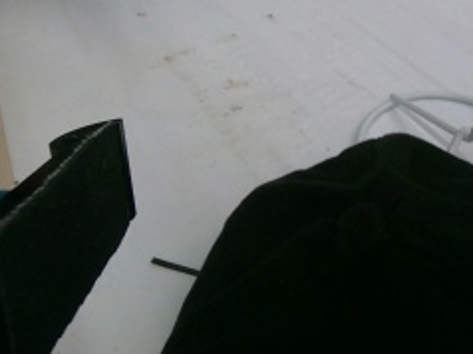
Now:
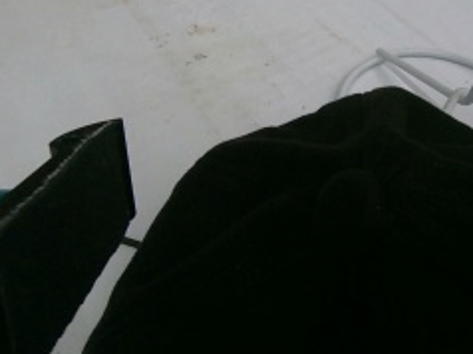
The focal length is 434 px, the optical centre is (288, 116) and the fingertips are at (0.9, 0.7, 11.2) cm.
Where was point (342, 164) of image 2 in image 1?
[358, 200]
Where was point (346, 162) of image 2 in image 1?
[359, 197]
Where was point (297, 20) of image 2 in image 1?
[318, 71]
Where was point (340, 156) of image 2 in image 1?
[356, 194]
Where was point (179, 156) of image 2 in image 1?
[224, 196]
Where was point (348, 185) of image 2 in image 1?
[362, 217]
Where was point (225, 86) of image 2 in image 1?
[259, 134]
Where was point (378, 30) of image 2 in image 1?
[391, 76]
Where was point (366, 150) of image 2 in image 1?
[374, 187]
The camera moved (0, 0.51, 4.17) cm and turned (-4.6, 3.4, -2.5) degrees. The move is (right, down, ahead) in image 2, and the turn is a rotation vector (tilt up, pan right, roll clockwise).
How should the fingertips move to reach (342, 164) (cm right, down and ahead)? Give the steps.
In image 1: (358, 200)
Lens distortion: small, but there's too little parallax to triangulate reliably
Estimated depth ≈ 11.1 cm
Right of the camera = (x − centre x) × depth ÷ focal length = (342 − 288) × 11.1 ÷ 434 = 1.4 cm
Down from the camera = (y − centre y) × depth ÷ focal length = (164 − 116) × 11.1 ÷ 434 = 1.2 cm
Offset = (right, down, depth) − fingertips = (1.4, 1.2, 11.1) − (0.9, 0.7, 11.2) = (0.5, 0.5, -0.1) cm
Would closing now pinch that exact spot? yes
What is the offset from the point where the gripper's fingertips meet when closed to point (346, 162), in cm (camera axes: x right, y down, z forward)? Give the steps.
In image 1: (359, 197)
Lens distortion: small, but there's too little parallax to triangulate reliably
Estimated depth ≈ 11.1 cm
Right of the camera = (x − centre x) × depth ÷ focal length = (346 − 288) × 11.1 ÷ 434 = 1.5 cm
Down from the camera = (y − centre y) × depth ÷ focal length = (162 − 116) × 11.1 ÷ 434 = 1.2 cm
Offset = (right, down, depth) − fingertips = (1.5, 1.2, 11.1) − (0.9, 0.7, 11.2) = (0.6, 0.5, -0.1) cm
Would closing now pinch that exact spot? yes
